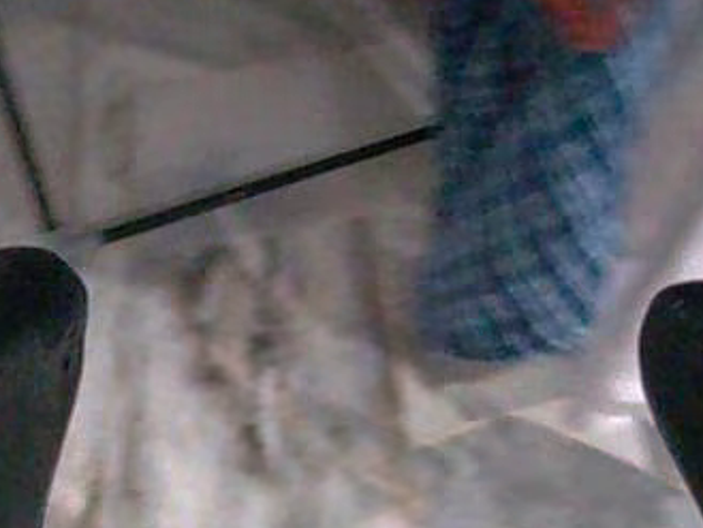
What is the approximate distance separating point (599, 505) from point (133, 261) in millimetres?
550

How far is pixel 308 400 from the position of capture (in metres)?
0.887

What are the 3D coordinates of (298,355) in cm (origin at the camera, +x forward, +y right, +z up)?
(91.6, -5.7, -9.7)

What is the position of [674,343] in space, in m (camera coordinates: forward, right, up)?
(0.095, 0.035, -0.009)

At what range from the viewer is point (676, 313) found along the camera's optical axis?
0.311 ft

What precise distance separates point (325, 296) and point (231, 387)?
152mm

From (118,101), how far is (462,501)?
25.98 inches

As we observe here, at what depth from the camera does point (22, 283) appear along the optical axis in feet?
0.288

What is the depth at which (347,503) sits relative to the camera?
82.7cm

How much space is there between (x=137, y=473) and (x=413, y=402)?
28.2 centimetres

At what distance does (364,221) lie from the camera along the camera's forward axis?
103.4 cm

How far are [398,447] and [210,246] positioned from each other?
0.314 meters

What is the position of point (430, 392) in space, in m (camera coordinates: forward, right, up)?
(0.906, 0.081, -0.132)

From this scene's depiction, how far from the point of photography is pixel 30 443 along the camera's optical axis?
84mm

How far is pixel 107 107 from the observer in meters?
1.109

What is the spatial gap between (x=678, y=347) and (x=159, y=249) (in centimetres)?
92.3

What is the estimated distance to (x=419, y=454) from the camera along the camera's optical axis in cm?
86.4

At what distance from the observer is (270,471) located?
32.99 inches
